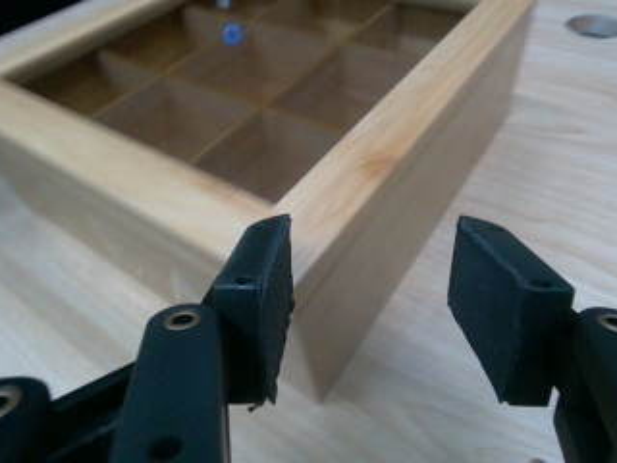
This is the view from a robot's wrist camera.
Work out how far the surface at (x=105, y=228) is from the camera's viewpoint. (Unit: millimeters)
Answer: That's 198 millimeters.
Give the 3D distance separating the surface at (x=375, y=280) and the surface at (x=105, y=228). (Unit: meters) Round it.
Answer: roughly 0.13 meters
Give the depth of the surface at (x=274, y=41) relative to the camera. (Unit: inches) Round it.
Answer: About 10 inches from the camera.
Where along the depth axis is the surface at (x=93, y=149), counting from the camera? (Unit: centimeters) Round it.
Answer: It's roughly 18 centimeters from the lens.
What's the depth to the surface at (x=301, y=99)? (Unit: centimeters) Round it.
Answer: Looks like 22 centimeters.
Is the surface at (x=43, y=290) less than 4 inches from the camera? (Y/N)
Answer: N
